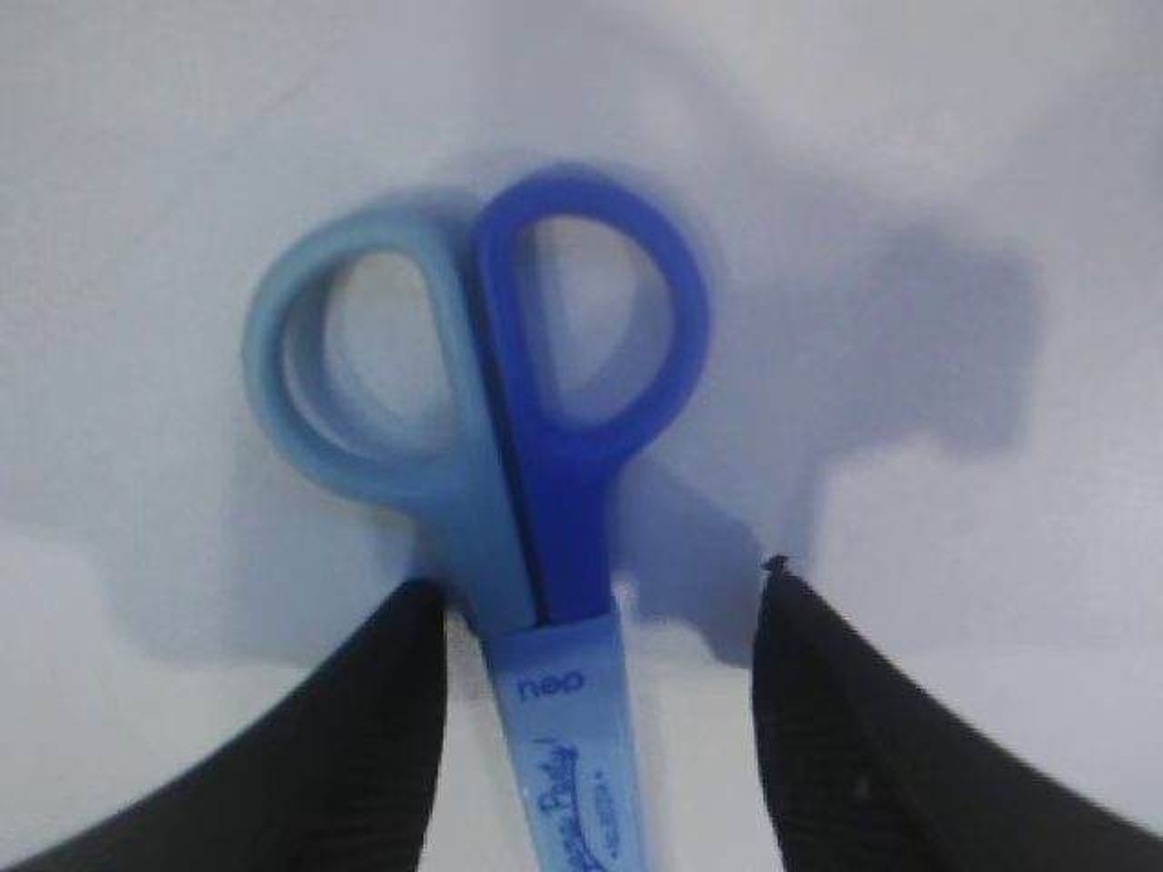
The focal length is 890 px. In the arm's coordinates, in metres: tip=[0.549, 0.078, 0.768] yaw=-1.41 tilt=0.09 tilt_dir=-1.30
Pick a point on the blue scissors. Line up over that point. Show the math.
Blue scissors: pixel (529, 493)
Where the gripper would land: (598, 641)
Error right in the picture ≈ -0.008 m
Error up in the picture ≈ 0.025 m
Picture right, in the arm's axes = (cos(yaw), sin(yaw)) = (cos(-1.41), sin(-1.41)) = (0.160, -0.987)
Picture up, in the arm's axes = (-sin(yaw), cos(yaw)) = (0.987, 0.160)
Move = error right · picture right + error up · picture up = -0.008 · (0.160, -0.987) + 0.025 · (0.987, 0.160) = (0.023, 0.012) m
New position = tip + move = (0.549, 0.078) + (0.023, 0.012) = (0.572, 0.090) m
Distance to move = √(0.023² + 0.012²) = 0.026 m
Lined up already (within 0.02 m)? 0.026 ≥ 0.02, so no
